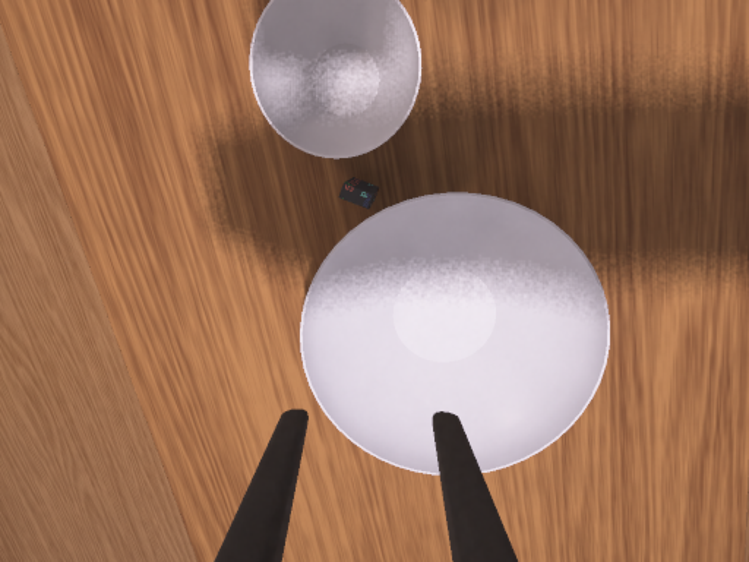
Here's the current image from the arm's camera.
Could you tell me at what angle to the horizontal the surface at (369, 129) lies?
around 58 degrees
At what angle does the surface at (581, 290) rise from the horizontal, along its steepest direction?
around 57 degrees
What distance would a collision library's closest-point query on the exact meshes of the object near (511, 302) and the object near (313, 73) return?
around 44 mm
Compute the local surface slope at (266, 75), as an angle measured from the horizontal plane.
around 69 degrees
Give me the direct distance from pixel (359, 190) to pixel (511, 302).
around 179 mm
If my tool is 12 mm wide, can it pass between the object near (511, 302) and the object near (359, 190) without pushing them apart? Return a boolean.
false
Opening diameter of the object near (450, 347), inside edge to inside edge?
around 243 mm
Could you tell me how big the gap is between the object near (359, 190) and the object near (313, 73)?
around 18 mm
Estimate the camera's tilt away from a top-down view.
around 17 degrees
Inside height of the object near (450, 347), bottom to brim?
around 72 mm
